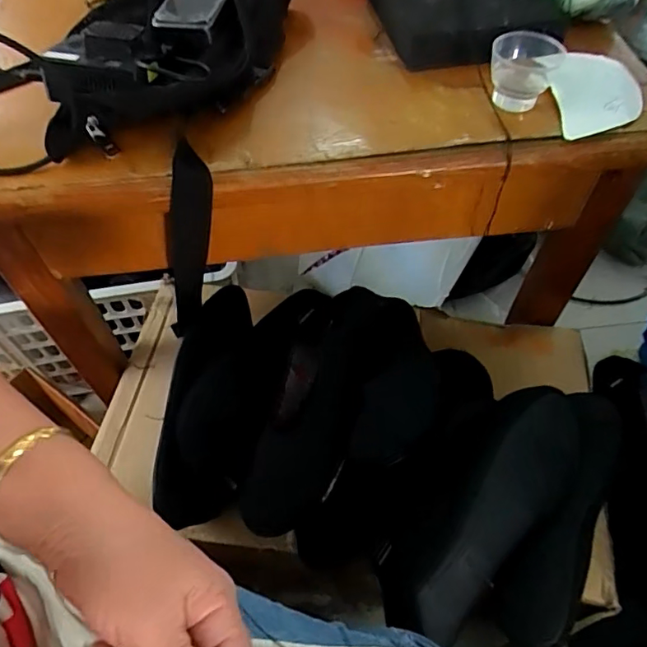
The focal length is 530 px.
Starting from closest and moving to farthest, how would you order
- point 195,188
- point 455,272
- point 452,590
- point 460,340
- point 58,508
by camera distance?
1. point 58,508
2. point 195,188
3. point 452,590
4. point 460,340
5. point 455,272

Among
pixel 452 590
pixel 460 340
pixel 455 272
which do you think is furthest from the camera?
pixel 455 272

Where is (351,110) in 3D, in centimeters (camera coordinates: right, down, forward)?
(2.3, -17.9, 44.5)

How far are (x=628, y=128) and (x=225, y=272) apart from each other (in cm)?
49.6

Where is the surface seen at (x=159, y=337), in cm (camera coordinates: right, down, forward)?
(-20.6, 1.7, 66.5)

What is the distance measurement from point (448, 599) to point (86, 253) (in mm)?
432

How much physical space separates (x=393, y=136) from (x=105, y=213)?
235mm

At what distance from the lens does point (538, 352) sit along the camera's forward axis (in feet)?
2.128

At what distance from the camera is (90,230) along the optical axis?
430 millimetres

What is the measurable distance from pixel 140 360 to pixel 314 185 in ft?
1.148

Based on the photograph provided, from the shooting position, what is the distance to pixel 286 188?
0.415 meters

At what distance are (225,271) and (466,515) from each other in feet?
1.471

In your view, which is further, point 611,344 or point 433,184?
point 611,344

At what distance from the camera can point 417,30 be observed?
0.466 m

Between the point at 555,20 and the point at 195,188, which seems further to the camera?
the point at 555,20

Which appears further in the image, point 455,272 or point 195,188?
point 455,272

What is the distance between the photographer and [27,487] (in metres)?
0.259

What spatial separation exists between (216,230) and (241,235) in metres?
0.022

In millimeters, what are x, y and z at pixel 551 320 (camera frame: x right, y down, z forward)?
(291, -4, 675)

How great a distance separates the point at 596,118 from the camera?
435 mm

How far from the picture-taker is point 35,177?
1.309ft

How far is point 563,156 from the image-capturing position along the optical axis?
43.4 cm

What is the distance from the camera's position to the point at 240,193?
1.351 ft
